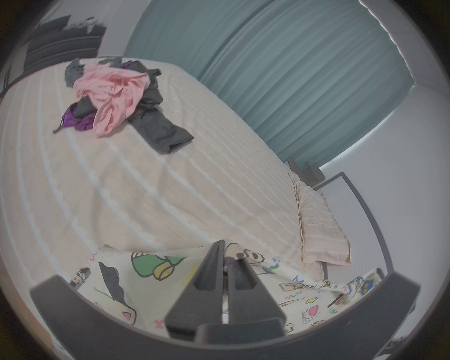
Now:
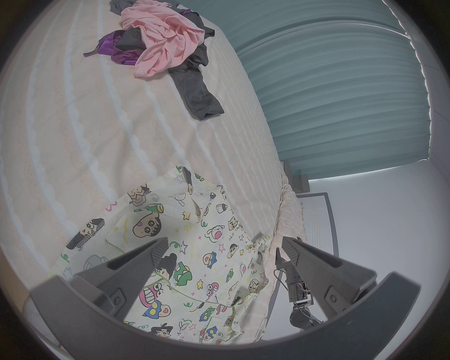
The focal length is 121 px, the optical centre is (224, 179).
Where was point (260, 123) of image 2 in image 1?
[245, 133]
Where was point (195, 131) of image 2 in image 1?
[166, 166]
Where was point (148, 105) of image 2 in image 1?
[113, 158]
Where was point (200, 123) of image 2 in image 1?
[169, 156]
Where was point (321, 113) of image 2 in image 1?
[301, 98]
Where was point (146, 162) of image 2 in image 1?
[118, 210]
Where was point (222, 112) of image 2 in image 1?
[191, 137]
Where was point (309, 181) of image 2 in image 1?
[321, 169]
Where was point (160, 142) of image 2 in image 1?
[129, 187]
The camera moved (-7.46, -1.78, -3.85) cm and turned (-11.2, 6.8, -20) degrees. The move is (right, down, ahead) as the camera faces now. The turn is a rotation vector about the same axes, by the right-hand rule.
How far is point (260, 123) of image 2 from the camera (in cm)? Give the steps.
In image 1: (245, 133)
Lens distortion: too large to triangulate
Estimated depth ≈ 81.1 cm
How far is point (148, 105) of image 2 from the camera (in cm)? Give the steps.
In image 1: (113, 158)
Lens distortion: too large to triangulate
Estimated depth ≈ 19.2 cm
